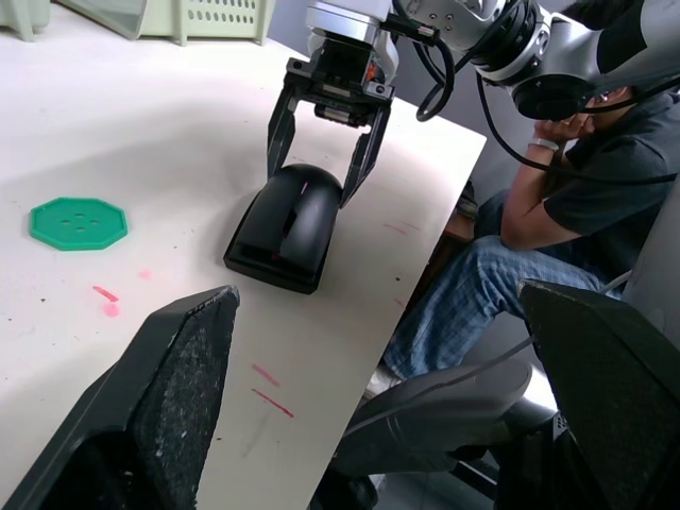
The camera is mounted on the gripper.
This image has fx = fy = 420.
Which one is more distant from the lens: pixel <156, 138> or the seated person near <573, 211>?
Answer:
the seated person near <573, 211>
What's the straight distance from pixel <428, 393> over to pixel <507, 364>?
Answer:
9.5 cm
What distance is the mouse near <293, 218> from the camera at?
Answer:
25.7 cm
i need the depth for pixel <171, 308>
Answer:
7.9 cm
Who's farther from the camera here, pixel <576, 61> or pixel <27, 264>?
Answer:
pixel <576, 61>
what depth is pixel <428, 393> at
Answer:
46.3 cm
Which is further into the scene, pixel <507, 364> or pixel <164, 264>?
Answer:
pixel <507, 364>
